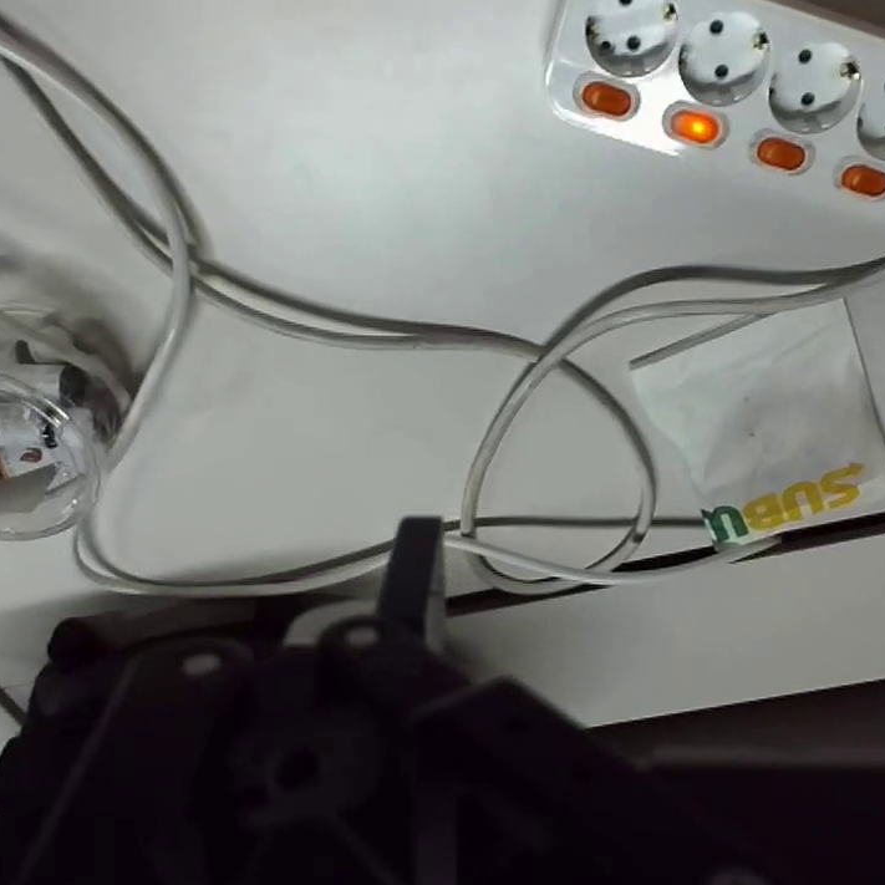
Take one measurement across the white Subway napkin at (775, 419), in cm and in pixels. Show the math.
Actual size ≈ 12.1 cm
Edges: (674, 454), (869, 387)
Size in pixels = √((869 − 674)² + (454 − 387)²) = 206 px
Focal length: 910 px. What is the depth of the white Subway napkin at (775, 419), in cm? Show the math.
Depth = focal length × actual size / size in pixels = 910 × 12.1 / 206 = 53.5 cm
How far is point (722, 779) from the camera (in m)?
0.095
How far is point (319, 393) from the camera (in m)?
0.552
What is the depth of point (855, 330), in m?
0.521
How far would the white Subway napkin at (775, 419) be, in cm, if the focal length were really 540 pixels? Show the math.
Depth = focal length × actual size / size in pixels = 540 × 12.1 / 206 = 31.7 cm
